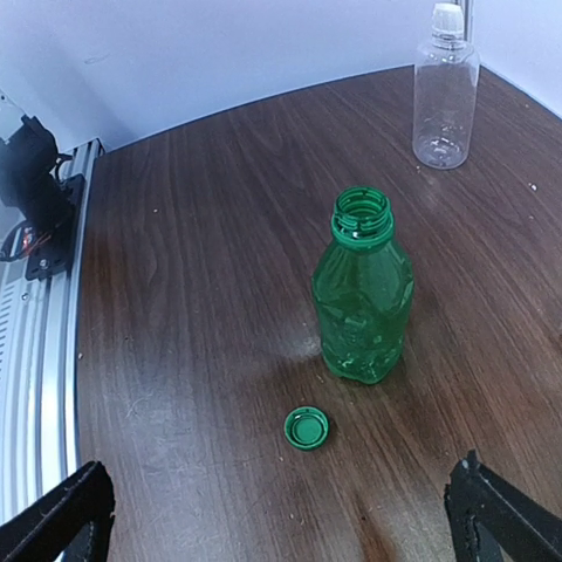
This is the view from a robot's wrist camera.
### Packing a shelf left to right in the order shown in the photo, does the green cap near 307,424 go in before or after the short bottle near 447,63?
before

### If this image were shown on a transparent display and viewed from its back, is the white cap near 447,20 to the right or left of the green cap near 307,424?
left

